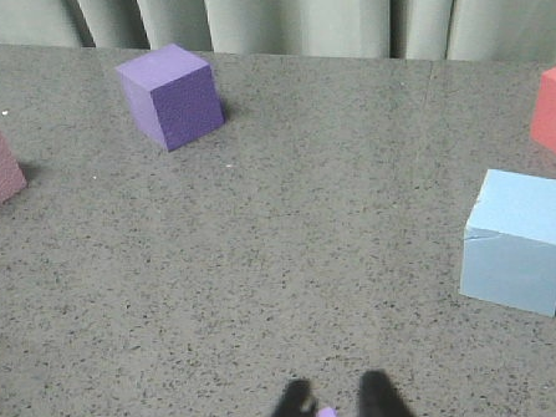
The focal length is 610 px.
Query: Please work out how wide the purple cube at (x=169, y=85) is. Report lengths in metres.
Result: 0.078 m
